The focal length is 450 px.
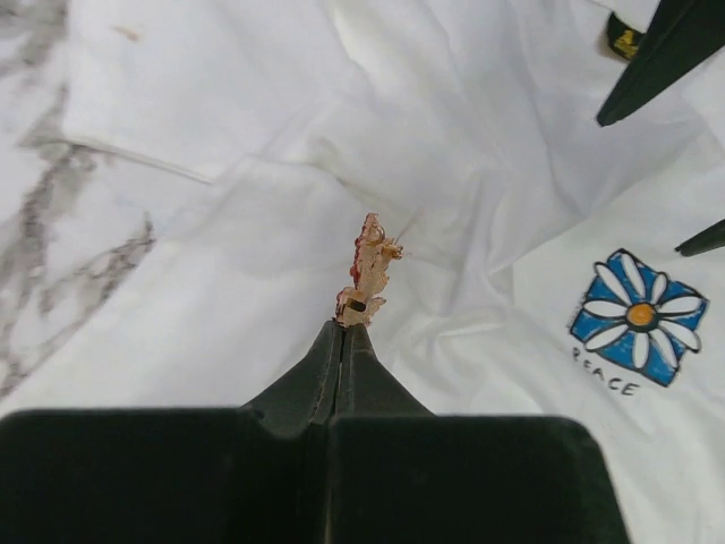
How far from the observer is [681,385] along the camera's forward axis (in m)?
0.282

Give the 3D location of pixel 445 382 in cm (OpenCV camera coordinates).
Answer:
(4.7, 6.1, 25.7)

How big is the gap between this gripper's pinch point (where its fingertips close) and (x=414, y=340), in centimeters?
10.9

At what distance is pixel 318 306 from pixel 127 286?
3.95 inches

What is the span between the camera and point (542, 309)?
278 millimetres

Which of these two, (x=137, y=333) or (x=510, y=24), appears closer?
(x=137, y=333)

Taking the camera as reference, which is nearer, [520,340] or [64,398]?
[64,398]

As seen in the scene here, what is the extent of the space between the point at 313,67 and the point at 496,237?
0.464ft

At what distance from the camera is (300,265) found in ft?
0.783

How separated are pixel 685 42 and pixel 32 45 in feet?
0.980

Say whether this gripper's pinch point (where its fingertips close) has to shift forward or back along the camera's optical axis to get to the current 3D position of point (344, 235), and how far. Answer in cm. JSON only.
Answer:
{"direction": "forward", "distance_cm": 8.6}

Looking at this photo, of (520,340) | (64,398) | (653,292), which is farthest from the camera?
(653,292)

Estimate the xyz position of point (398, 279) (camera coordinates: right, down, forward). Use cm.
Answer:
(1.8, 0.1, 24.6)

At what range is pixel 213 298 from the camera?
0.236m

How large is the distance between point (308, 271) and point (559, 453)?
8.37 inches

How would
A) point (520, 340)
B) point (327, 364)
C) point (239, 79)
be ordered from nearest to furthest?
point (327, 364) < point (239, 79) < point (520, 340)

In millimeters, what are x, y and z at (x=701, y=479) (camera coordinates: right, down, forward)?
(220, 133, 288)

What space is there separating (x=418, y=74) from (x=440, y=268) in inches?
4.42

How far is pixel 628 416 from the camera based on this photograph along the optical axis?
0.279 m

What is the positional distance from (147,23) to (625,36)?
0.299 meters

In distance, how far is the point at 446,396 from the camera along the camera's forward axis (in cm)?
25.8

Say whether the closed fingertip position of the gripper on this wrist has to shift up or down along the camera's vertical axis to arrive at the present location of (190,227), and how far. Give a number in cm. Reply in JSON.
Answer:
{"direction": "up", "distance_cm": 4.5}

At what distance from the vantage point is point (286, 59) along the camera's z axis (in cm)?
24.3

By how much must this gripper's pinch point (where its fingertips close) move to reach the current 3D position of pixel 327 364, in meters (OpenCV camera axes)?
(-0.003, 0.002, -0.044)

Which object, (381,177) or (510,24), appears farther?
(510,24)

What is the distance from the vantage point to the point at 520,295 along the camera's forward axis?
274 millimetres

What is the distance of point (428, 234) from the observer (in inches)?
9.48
